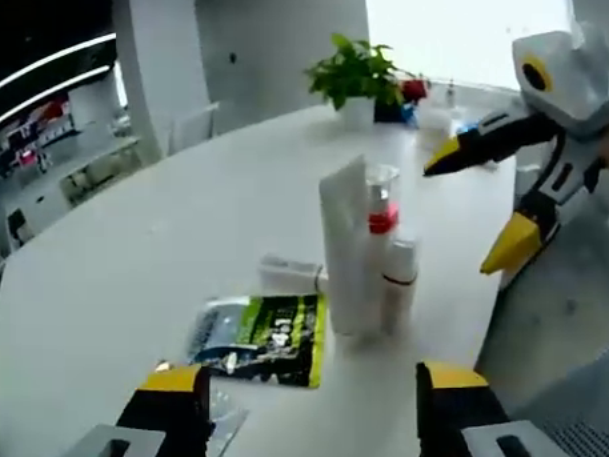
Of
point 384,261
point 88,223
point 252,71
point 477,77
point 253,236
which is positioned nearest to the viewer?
point 384,261

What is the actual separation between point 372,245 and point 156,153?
2.692 metres

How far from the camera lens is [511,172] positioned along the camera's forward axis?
0.597 metres

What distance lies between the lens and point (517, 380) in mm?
189

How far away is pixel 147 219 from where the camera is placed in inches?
23.20

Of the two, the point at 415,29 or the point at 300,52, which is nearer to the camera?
the point at 415,29

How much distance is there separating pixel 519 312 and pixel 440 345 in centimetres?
10.9

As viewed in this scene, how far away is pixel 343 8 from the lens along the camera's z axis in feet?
6.098

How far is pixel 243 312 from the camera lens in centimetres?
32.8

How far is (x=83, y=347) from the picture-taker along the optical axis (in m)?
0.286

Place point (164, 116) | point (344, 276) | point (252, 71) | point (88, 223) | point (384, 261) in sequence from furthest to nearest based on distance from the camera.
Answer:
point (252, 71) > point (164, 116) > point (88, 223) > point (384, 261) > point (344, 276)

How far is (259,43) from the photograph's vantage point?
7.862ft

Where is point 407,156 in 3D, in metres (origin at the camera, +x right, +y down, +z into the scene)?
(0.280, -0.199, 0.721)

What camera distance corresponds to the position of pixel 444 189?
0.539m

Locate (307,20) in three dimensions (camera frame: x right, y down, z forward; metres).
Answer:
(0.027, -1.896, 2.059)

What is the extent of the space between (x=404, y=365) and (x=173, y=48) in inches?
112.57

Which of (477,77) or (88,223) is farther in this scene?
(477,77)

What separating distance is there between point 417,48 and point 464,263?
6.965 feet

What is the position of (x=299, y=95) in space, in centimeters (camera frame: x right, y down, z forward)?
(-5.0, -130.0, 253.7)

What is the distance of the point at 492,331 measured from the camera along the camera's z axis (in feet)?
0.852

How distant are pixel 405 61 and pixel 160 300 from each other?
2307 mm

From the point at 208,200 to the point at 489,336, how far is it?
1.941ft
